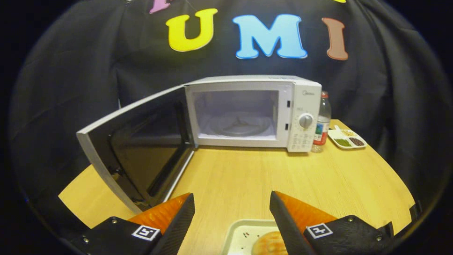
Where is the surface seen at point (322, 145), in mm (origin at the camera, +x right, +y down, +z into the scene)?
(309, 62, 424)

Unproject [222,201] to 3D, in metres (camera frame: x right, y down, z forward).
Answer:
(-0.011, 0.184, 0.297)

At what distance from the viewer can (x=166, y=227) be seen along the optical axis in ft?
0.24

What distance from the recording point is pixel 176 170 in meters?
0.36

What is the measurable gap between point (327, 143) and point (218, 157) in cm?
39.8

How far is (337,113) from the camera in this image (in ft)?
2.18

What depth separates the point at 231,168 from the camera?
0.41 meters

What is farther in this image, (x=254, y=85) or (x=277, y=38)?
(x=277, y=38)

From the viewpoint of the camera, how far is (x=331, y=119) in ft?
2.26

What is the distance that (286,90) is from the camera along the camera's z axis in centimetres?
37.8

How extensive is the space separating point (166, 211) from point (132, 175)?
0.519ft

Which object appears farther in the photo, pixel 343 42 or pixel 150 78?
pixel 150 78

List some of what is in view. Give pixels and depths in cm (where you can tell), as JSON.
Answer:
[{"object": "clear bottle", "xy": [322, 122]}, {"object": "white square plate", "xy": [238, 250]}, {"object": "white microwave", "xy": [301, 101], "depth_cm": 35.5}, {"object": "golden bun", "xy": [270, 247], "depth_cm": 16.5}]

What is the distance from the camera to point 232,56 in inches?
27.41

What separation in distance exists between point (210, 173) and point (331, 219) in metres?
0.35

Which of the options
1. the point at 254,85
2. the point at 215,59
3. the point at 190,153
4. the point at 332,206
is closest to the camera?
the point at 332,206

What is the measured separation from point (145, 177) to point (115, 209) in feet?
0.61

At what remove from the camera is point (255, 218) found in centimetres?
24.3
